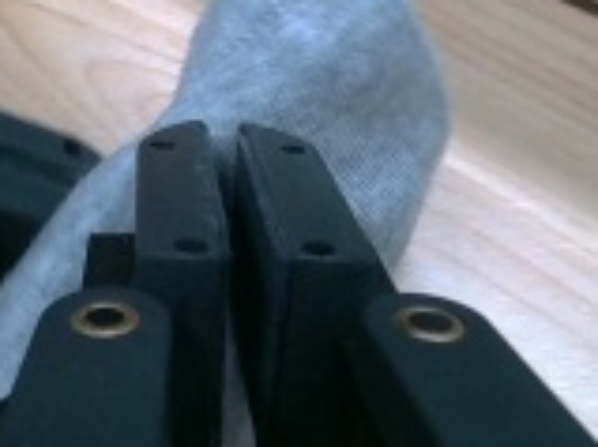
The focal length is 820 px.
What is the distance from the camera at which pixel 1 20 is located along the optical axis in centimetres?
16.8

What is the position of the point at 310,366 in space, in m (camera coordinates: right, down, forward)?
(0.001, 0.013, 0.076)

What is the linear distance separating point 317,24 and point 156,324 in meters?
0.041

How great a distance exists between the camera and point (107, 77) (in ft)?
0.530

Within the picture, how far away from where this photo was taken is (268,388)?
0.077 meters

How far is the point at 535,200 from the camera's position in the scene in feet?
0.497

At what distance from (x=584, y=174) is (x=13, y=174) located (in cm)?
10.0

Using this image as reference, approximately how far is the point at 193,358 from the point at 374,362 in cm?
1.7

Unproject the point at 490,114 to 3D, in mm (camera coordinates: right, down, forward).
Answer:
(35, -21, 161)

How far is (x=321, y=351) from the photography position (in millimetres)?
75

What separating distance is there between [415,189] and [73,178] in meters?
0.049

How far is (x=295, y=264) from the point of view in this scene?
71 millimetres

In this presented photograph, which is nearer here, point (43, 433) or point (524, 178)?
point (43, 433)

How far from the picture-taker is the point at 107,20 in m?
0.170

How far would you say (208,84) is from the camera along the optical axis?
0.304 ft

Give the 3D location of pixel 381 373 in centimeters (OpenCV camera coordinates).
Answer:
(0.6, 1.2, 6.7)

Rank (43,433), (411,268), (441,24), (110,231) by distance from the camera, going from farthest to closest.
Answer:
(441,24)
(411,268)
(110,231)
(43,433)

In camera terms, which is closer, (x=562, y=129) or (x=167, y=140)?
(x=167, y=140)

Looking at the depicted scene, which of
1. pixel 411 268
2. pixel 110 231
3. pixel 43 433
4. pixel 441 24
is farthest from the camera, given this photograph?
pixel 441 24

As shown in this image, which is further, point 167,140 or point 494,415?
point 167,140

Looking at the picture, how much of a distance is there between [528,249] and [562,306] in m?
0.011

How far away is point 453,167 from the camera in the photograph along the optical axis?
0.154 m
